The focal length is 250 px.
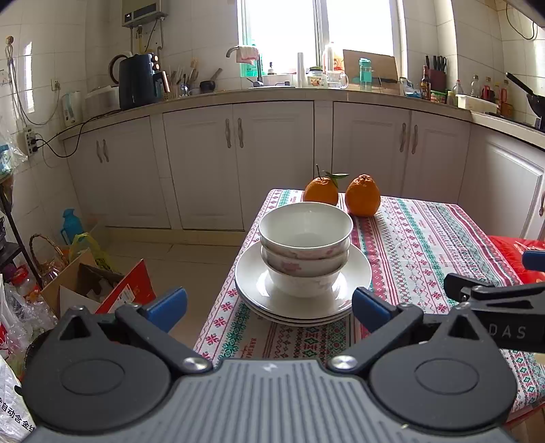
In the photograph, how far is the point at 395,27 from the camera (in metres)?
1.14

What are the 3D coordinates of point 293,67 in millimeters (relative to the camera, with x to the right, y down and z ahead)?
(149, -1027, 1378)

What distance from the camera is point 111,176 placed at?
4.275 feet

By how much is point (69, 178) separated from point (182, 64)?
3.527 feet

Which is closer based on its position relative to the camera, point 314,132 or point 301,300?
point 301,300

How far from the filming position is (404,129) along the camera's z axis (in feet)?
3.29

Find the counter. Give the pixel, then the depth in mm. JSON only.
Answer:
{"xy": [272, 93], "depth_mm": 996}

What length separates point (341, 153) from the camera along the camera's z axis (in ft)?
3.67

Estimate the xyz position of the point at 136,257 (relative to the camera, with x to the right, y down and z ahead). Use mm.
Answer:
(-807, 173, 1383)

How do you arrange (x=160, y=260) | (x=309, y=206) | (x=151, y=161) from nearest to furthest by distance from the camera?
(x=309, y=206) → (x=151, y=161) → (x=160, y=260)

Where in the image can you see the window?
(320,34)

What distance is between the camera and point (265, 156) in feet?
3.84

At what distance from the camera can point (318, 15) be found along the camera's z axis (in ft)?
3.95

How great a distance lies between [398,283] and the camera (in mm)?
355

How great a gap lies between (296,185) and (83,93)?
1.56 meters

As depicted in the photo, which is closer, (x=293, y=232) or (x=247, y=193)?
(x=293, y=232)

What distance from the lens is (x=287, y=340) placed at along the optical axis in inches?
11.10

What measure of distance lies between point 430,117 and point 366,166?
0.42m

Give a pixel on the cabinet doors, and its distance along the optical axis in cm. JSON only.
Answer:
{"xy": [242, 163], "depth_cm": 119.9}

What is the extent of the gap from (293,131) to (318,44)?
82.5 centimetres
